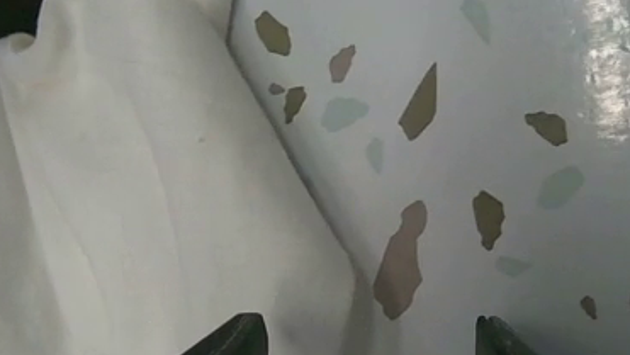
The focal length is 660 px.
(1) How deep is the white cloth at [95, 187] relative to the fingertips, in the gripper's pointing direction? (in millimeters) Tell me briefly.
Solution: 51 millimetres or so.
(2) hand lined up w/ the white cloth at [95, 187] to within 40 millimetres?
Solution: Nope.
